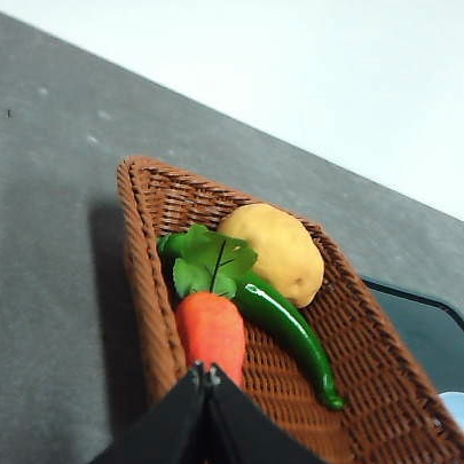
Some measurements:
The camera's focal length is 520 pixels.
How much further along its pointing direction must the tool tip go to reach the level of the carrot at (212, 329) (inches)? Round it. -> Estimated 5in.
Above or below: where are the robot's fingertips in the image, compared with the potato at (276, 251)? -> In the image, the robot's fingertips are below the potato at (276, 251).
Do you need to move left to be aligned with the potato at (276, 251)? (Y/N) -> N
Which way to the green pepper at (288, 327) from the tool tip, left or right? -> I'd say right.
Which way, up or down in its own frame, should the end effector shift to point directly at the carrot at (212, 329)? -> To aim directly at the carrot at (212, 329), the end effector must shift, in its own frame, down.
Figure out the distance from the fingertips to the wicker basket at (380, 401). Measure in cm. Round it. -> 24cm from the fingertips.
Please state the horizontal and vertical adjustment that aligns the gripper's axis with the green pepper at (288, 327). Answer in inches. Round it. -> To line the gripper up with the green pepper at (288, 327) in its own frame, it should move 2in right and 3in down.
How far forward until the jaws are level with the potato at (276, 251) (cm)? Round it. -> Roughly 24cm ahead of the tips.
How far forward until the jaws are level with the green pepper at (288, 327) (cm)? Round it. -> 21cm from the fingertips.
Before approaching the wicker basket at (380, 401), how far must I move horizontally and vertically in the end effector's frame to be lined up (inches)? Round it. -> It's 4in right and 5in down in the gripper's frame.
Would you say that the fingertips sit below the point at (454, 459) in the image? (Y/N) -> N.
